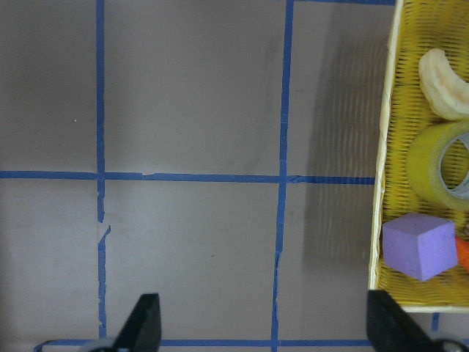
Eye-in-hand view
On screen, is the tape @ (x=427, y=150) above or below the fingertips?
Above
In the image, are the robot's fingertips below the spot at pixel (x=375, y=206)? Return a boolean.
True
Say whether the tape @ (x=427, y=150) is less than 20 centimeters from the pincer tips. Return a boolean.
False
